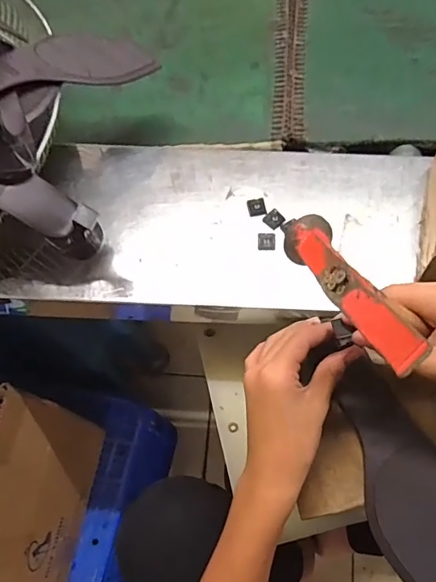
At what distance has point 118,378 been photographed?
3.523 feet

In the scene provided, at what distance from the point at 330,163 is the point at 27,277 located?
372 millimetres

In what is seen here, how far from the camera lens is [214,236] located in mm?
514

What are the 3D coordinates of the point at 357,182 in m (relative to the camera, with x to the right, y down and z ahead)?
(0.160, -0.118, 0.527)

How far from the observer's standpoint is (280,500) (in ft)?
1.040

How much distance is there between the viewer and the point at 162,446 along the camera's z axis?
1.055 meters

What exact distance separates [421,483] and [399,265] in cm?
22.8

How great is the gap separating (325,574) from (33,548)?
0.687 m

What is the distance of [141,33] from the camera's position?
2.327ft

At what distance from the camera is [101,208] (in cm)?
53.5

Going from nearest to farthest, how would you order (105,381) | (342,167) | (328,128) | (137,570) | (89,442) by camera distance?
(137,570) → (342,167) → (328,128) → (89,442) → (105,381)

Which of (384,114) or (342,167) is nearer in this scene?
(342,167)

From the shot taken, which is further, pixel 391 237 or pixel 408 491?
pixel 391 237

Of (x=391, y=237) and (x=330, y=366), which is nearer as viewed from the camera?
(x=330, y=366)

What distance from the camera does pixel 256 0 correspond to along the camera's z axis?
2.313 feet

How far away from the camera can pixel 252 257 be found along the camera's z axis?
49.9cm

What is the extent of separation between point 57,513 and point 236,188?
61.3cm

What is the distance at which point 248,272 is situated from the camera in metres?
0.492

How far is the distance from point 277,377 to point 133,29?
23.05 inches

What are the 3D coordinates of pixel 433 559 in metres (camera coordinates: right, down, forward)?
(0.177, 0.220, 0.325)

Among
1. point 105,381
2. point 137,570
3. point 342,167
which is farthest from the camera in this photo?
point 105,381

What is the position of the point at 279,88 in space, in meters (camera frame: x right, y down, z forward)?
(0.083, -0.251, 0.633)

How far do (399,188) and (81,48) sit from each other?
368mm
